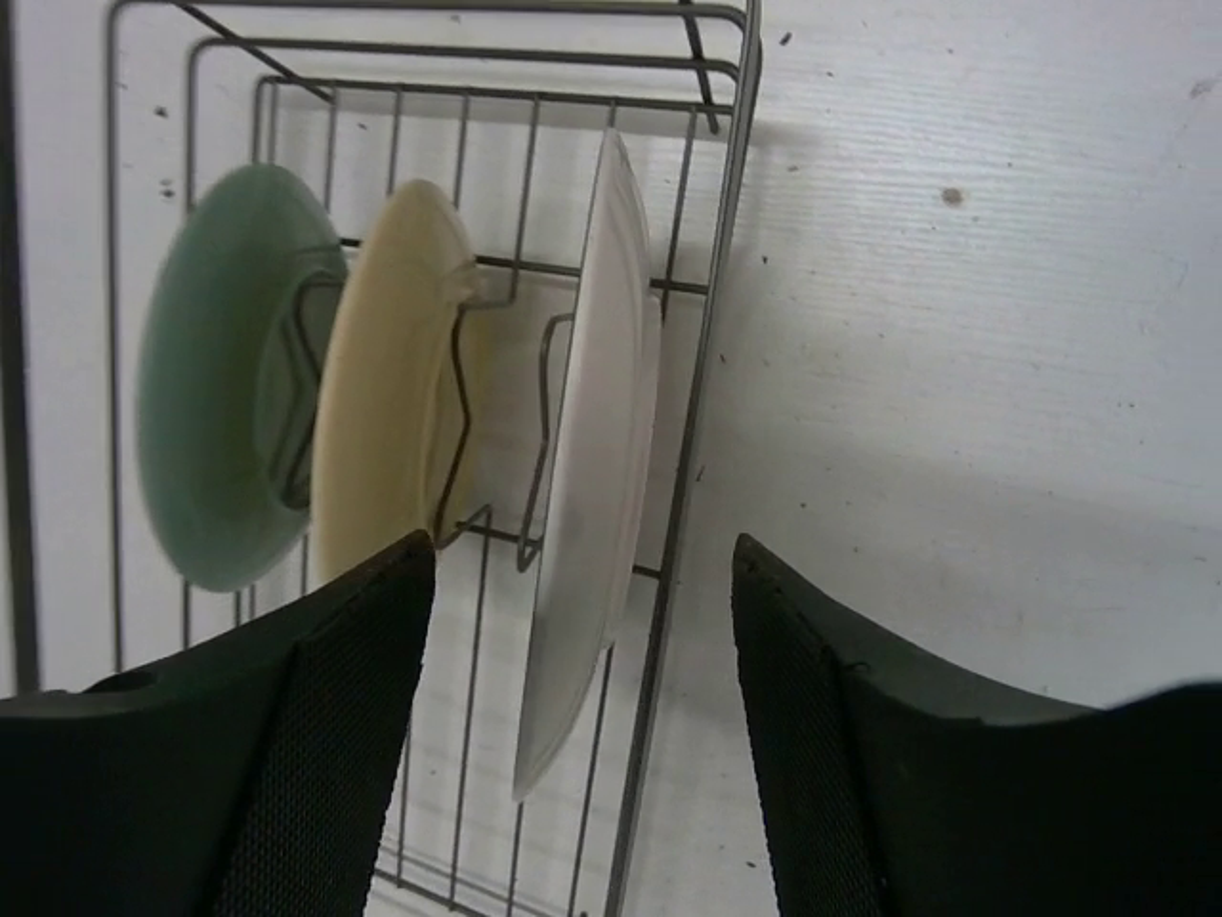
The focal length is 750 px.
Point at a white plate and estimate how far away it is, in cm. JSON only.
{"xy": [592, 497], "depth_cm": 15.1}
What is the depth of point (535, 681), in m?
0.151
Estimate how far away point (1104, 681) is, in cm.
26.6
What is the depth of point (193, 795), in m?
0.064
